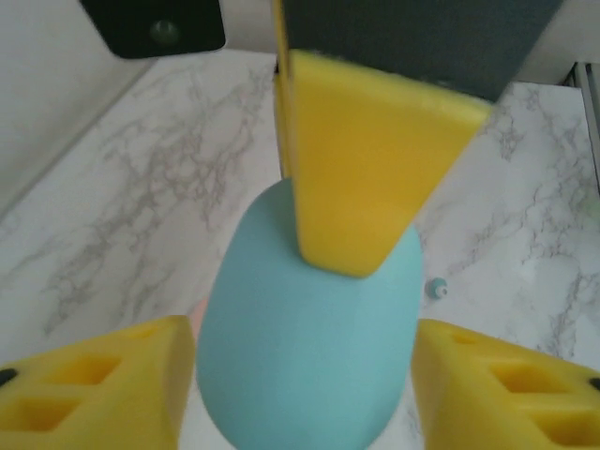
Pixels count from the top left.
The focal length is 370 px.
Given point (191, 132) and point (179, 262), return the one farther from the camera.
point (191, 132)

From this vantage point, how far off is point (335, 387), in centimetres?
6.7

Say the depth of point (325, 256). (Unit: centimetres)
7.0

the depth at point (426, 279), in centimetres?
37.5

